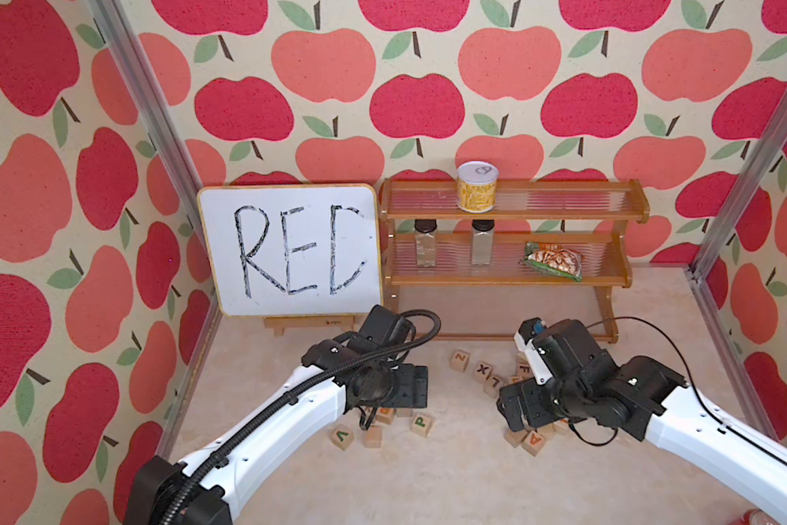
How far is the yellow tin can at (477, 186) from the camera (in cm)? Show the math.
Actual span ≈ 9.9 cm
Opposite edges: (477, 159), (477, 214)
Span in pixels = 214 - 159 = 55 px
Focal length ≈ 500 px
Distance from the camera = focal length · actual span / span in pixels = 500 · 9.9 / 55 = 90.0 cm
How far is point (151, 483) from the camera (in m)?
0.432
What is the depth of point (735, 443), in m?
0.477
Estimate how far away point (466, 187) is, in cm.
88.0
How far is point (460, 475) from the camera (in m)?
0.900
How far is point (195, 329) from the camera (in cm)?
117.9
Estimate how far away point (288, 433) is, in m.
0.503
